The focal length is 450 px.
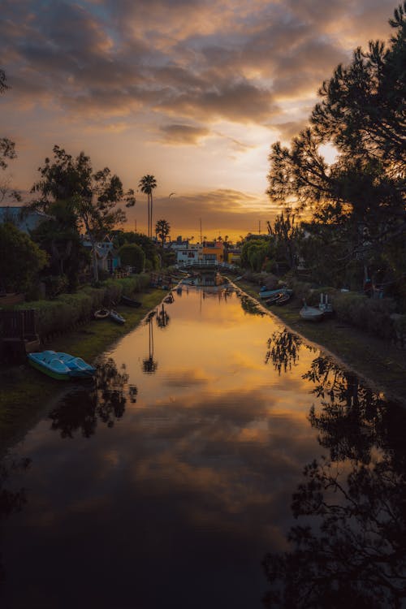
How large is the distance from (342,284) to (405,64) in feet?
112

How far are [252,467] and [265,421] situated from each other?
3416 millimetres

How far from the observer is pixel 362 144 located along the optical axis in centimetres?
1555

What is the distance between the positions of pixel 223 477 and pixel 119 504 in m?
2.56

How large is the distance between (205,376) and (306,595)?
13.5 metres

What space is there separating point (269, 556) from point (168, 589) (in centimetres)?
192

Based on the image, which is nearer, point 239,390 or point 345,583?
point 345,583

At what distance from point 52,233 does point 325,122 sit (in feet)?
103

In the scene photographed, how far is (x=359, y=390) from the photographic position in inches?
711

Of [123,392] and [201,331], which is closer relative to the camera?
[123,392]

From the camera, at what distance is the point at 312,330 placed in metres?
33.3

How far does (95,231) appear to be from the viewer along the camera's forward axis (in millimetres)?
49219

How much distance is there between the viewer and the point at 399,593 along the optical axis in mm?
7031

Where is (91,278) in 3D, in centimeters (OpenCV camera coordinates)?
(-1278, -302, 5109)

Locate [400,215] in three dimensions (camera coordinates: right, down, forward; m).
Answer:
(6.47, -2.91, 14.59)

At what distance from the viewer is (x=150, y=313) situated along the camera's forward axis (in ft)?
149

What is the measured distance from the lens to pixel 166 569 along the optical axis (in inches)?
292

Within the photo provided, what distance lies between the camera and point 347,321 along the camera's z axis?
1309 inches

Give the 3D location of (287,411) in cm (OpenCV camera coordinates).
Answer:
(293, 373, 1557)

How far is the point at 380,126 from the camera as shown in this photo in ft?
48.3

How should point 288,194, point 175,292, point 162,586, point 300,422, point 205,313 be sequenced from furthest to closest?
point 175,292
point 205,313
point 288,194
point 300,422
point 162,586

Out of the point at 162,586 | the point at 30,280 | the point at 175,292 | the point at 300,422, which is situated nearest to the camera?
the point at 162,586
